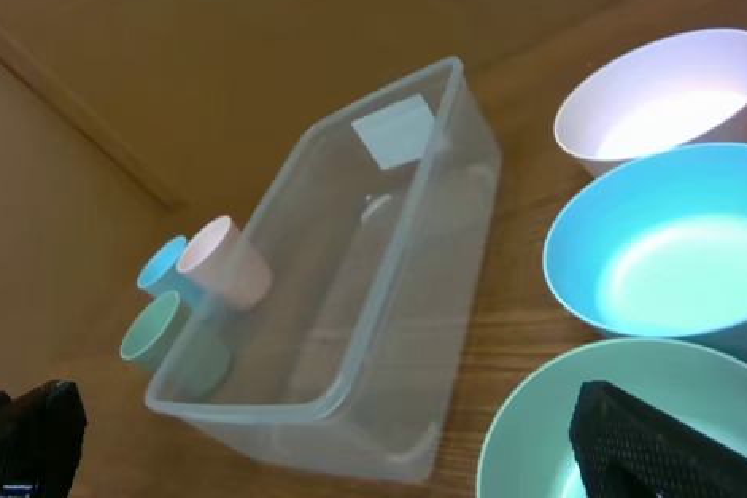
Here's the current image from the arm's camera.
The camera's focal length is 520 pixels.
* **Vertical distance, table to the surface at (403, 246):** 9.9 cm.
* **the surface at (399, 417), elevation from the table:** 5.1 cm.
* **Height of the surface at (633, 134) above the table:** 0.0 cm.
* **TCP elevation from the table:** 19.0 cm.
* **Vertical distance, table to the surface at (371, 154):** 4.5 cm.
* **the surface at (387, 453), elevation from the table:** 4.5 cm.
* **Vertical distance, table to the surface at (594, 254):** 1.8 cm.
